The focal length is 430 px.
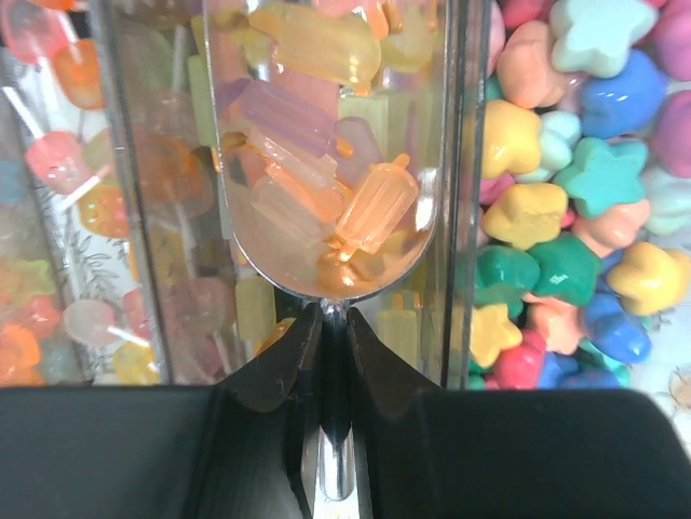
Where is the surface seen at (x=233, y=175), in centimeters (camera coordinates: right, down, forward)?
(-3.0, -2.6, 12.4)

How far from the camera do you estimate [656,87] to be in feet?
0.363

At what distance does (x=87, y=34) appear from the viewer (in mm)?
142

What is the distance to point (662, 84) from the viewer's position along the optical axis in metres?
0.111

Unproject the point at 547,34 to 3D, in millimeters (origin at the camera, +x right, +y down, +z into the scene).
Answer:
(56, -61, 112)

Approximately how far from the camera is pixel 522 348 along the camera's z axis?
0.450ft

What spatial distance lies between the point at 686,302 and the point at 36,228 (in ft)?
0.840

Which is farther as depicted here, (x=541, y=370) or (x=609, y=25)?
(x=541, y=370)

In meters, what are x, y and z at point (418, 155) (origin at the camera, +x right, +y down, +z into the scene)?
(0.023, -0.031, 0.122)

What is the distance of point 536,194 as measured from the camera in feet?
0.393

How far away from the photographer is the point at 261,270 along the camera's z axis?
0.128 meters

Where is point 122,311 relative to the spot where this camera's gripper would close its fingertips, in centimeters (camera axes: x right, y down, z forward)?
(-9.0, 0.3, 3.0)

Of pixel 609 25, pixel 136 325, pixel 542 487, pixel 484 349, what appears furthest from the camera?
pixel 136 325

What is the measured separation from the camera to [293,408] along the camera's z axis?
6.7 centimetres

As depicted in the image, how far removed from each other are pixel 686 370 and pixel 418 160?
5.53 inches

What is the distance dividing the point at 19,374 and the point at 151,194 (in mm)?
141

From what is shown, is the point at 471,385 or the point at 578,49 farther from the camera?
the point at 471,385

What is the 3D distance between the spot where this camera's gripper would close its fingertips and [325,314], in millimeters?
24

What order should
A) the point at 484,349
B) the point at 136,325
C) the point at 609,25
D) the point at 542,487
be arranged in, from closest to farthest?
1. the point at 542,487
2. the point at 609,25
3. the point at 484,349
4. the point at 136,325

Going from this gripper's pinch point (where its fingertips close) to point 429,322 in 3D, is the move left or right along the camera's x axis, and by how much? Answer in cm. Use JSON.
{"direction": "right", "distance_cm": 3.5}

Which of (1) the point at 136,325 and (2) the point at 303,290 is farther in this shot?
(1) the point at 136,325

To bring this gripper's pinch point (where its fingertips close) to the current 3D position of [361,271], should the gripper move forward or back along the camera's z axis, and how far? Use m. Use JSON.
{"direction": "back", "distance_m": 0.021}

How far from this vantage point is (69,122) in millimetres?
156

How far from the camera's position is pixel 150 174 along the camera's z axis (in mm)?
108

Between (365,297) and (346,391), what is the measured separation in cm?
2.8

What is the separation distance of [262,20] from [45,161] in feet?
0.355

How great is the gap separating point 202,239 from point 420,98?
83mm
